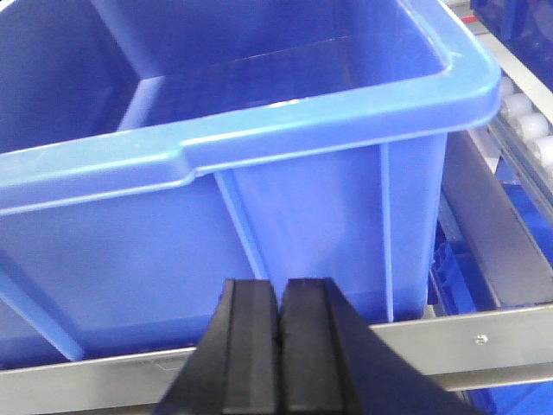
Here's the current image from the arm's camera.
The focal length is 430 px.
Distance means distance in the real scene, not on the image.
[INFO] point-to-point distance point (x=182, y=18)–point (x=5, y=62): 24.4 centimeters
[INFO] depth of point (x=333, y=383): 7.6 centimeters
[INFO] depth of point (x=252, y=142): 15.5 centimeters
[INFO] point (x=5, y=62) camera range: 38.4 centimeters
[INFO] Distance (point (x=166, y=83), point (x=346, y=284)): 45.2 centimeters
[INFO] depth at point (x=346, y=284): 24.1 centimeters
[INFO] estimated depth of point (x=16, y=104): 38.9 centimeters
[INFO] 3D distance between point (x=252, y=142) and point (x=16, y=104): 33.1 centimeters
